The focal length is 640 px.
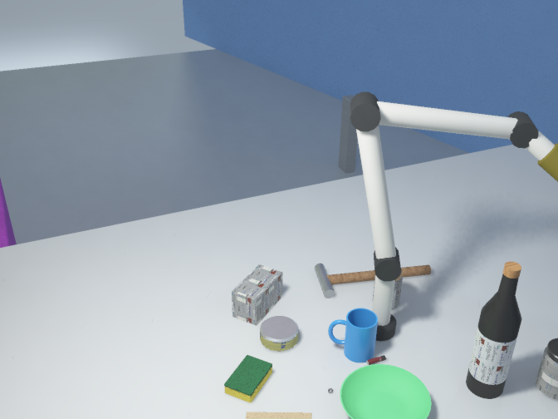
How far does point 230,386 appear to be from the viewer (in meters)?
1.259

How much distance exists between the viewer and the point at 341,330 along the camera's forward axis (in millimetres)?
1438

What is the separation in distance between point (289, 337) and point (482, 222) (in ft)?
2.569

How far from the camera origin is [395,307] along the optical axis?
1494 millimetres

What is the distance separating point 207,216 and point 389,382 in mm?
791

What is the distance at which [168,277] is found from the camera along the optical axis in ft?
5.274

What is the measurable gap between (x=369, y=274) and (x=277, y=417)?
51.1 cm

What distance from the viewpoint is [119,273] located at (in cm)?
162.2

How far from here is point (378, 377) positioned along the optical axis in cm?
129.1

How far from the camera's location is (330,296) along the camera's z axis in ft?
5.033

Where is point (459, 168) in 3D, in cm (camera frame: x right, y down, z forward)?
(61.6, -14.0, 214.2)

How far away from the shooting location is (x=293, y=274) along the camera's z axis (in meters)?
1.618

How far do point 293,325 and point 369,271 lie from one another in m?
0.290

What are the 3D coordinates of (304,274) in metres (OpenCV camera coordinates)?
(0.065, 0.166, 1.618)

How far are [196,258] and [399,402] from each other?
0.676 meters

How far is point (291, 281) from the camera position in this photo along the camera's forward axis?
159.4 cm

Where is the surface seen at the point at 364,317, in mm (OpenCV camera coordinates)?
(185, 234, 1365)

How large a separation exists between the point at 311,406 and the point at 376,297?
0.275 meters
